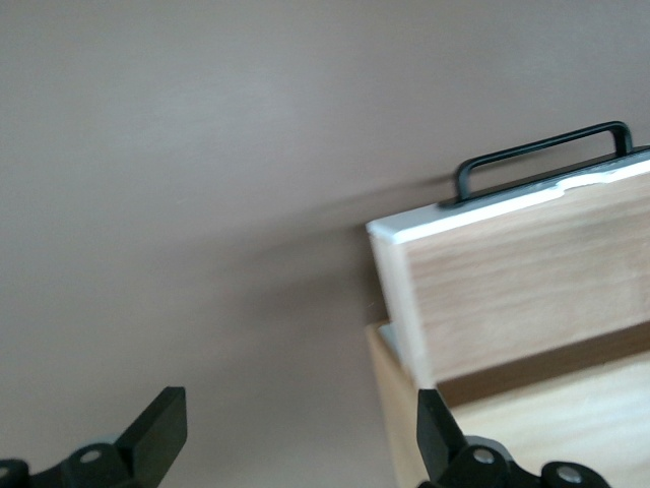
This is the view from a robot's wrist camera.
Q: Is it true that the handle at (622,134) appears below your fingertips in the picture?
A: No
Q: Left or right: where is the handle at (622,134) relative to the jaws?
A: Right
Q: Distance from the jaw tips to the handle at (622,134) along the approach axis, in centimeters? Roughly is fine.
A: 22 cm
